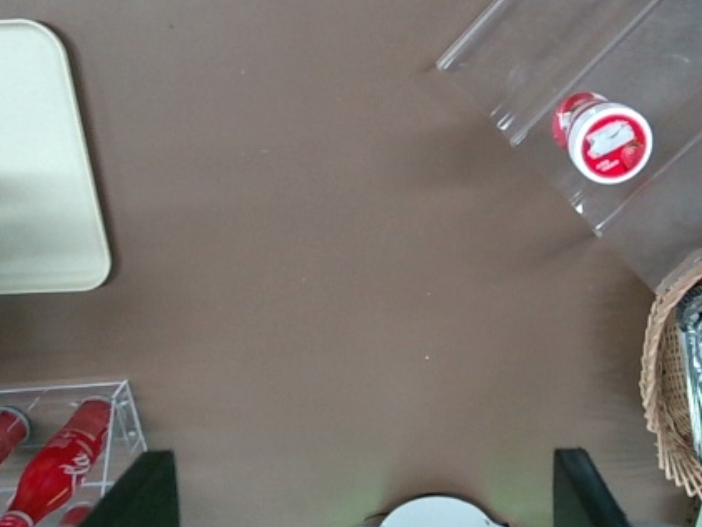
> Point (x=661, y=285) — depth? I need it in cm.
Approximately 59.3 centimeters.
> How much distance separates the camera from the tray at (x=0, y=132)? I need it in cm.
Approximately 62.8 centimeters.
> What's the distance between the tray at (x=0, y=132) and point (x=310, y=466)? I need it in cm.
Approximately 45.6 centimeters.
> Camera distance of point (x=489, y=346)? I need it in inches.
Approximately 26.8 inches.
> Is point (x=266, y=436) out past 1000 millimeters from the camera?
No.
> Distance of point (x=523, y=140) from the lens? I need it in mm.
Approximately 592 millimeters.
